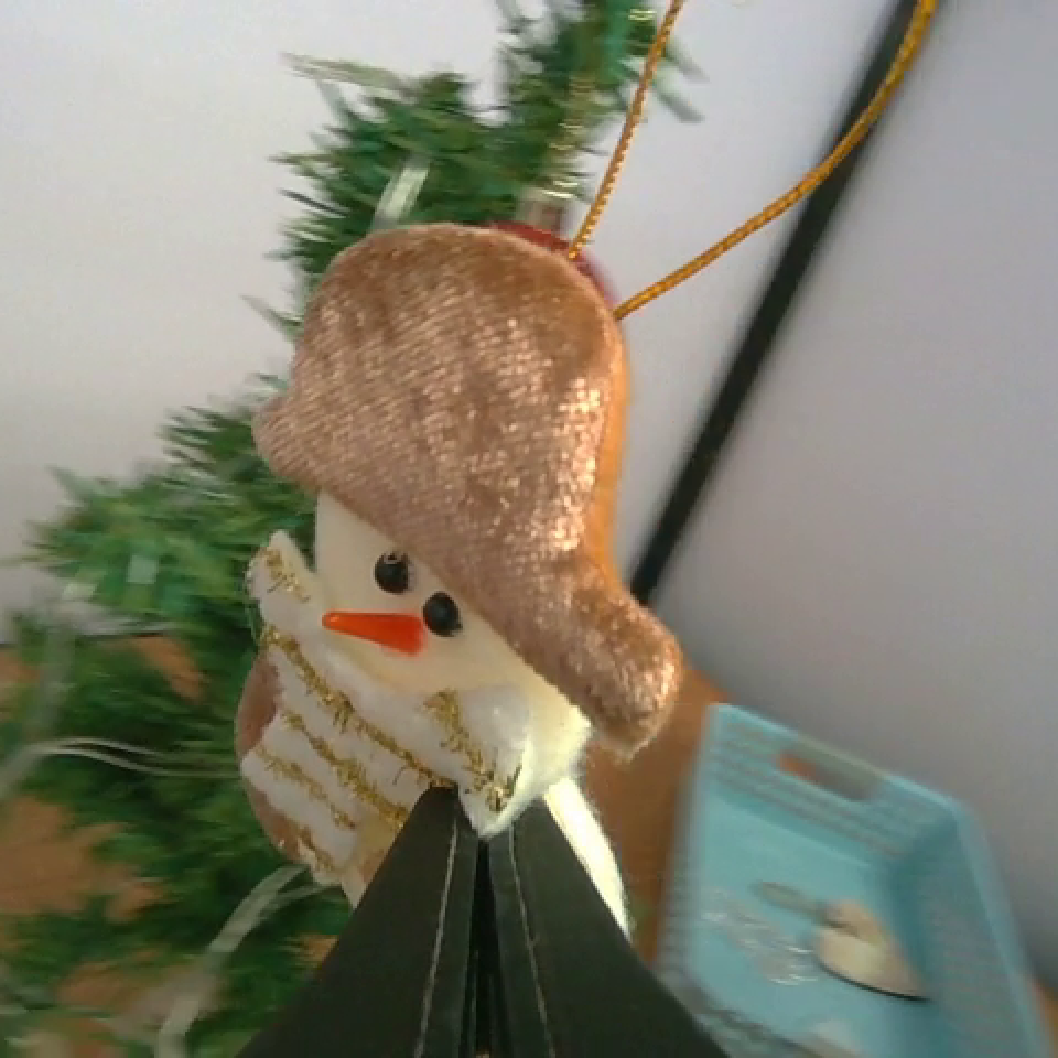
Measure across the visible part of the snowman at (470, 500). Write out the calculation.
True span: about 5.4 cm
Opposite edges: (454, 787), (486, 230)
Apparent span = sqrt((486 - 454)^2 + (787 - 230)^2) = 558 px
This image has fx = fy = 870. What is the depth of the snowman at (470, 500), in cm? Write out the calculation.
Depth = focal length * true span / apparent span = 870 * 5.4 / 558 = 8.4 cm
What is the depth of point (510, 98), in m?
0.19
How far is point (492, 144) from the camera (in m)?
0.19
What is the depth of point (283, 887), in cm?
26.7
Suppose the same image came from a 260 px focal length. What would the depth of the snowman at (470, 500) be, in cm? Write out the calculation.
Depth = focal length * true span / apparent span = 260 * 5.4 / 558 = 2.5 cm
